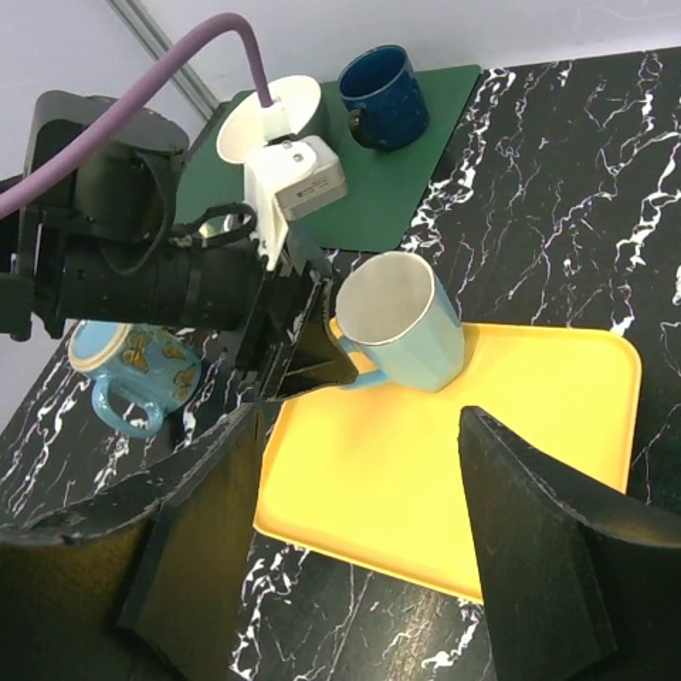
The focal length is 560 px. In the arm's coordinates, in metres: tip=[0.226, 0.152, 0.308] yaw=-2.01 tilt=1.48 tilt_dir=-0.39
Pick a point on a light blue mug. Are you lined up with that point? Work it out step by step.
Light blue mug: pixel (396, 315)
Spot straight below the gripper: (556, 599)
Error right in the image ≈ -0.075 m
Error up in the image ≈ 0.208 m
Image right, in the arm's axes = (cos(yaw), sin(yaw)) = (cos(-2.01), sin(-2.01)) = (-0.425, -0.905)
Image up, in the arm's axes = (-sin(yaw), cos(yaw)) = (0.905, -0.425)
Move = error right * image right + error up * image up = -0.075 * (-0.425, -0.905) + 0.208 * (0.905, -0.425) = (0.220, -0.021) m
New position = tip + move = (0.226, 0.152) + (0.220, -0.021) = (0.446, 0.131) m
Length of the move = sqrt(0.220^2 + (-0.021)^2) = 0.221 m
Lined up (within 0.02 m)? 0.221 >= 0.02, so no
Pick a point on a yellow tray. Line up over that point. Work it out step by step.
Yellow tray: pixel (362, 468)
Spot straight below the gripper: (556, 599)
Error right in the image ≈ -0.141 m
Error up in the image ≈ 0.115 m
Image right, in the arm's axes = (cos(yaw), sin(yaw)) = (cos(-2.01), sin(-2.01)) = (-0.425, -0.905)
Image up, in the arm's axes = (-sin(yaw), cos(yaw)) = (0.905, -0.425)
Move = error right * image right + error up * image up = -0.141 * (-0.425, -0.905) + 0.115 * (0.905, -0.425) = (0.164, 0.079) m
New position = tip + move = (0.226, 0.152) + (0.164, 0.079) = (0.390, 0.231) m
Length of the move = sqrt(0.164^2 + 0.079^2) = 0.182 m
Already lined up (within 0.02 m)? 0.182 >= 0.02, so no
